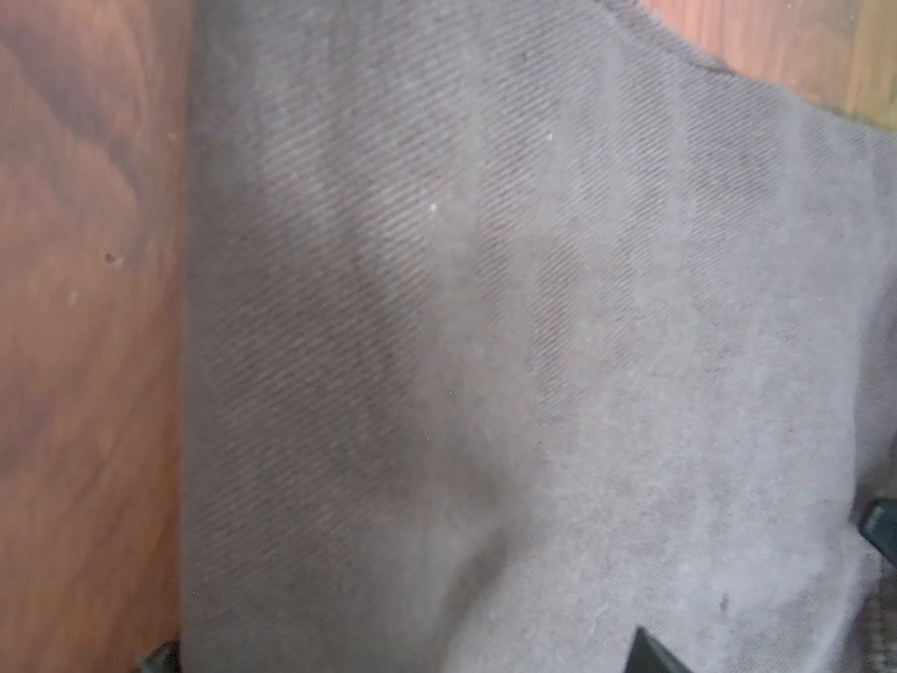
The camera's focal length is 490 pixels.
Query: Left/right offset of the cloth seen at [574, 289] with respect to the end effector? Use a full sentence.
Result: To be in line with the cloth seen at [574, 289], the fingertips should slide 3.9 cm right.
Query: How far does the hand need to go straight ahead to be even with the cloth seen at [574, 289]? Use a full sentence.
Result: The axial distance from the jaws to the cloth seen at [574, 289] is 5.0 cm.
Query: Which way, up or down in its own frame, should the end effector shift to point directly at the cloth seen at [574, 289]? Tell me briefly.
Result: You'd move up.
